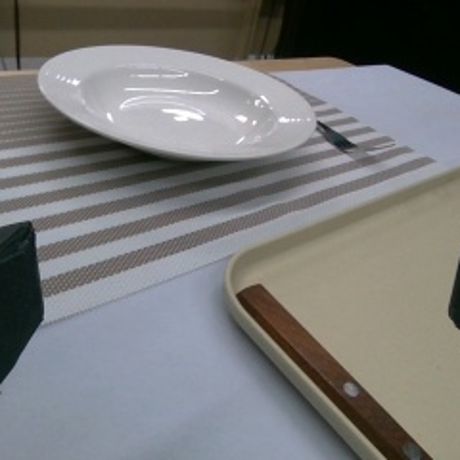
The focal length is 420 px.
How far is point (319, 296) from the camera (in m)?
0.215
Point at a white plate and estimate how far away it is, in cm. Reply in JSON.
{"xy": [177, 102], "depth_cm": 37.4}
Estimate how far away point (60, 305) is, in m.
0.185
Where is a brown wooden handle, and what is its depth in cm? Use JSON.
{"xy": [313, 359], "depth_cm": 16.9}
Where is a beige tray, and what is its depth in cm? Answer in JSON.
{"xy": [357, 273], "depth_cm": 23.6}
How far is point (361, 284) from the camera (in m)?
0.228
